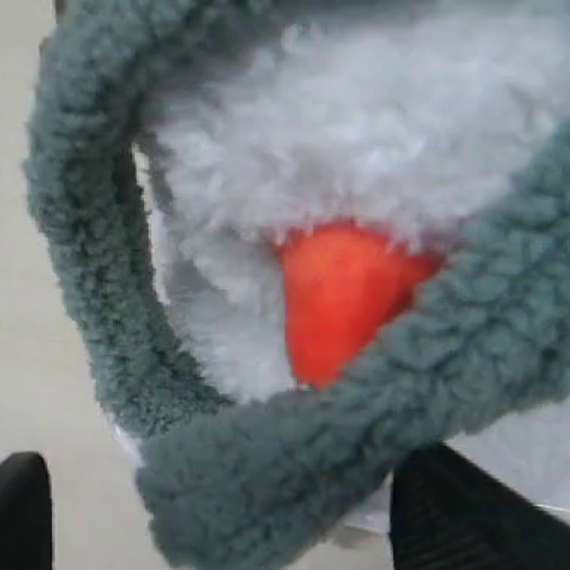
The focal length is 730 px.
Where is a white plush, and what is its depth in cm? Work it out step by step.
Pixel: (392, 115)
Edge pixels: (273, 27), (456, 242)
Size in the image = sqrt((456 - 273)^2 + (242 - 27)^2) = 282 px
Real size ≈ 4.0 cm
Depth = focal length * real size / size in the image = 730 * 4.0 / 282 = 10.4 cm
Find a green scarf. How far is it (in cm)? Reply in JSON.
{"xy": [551, 303], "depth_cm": 9.4}
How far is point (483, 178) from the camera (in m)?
0.099
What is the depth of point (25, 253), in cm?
35.9
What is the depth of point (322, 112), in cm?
10.2
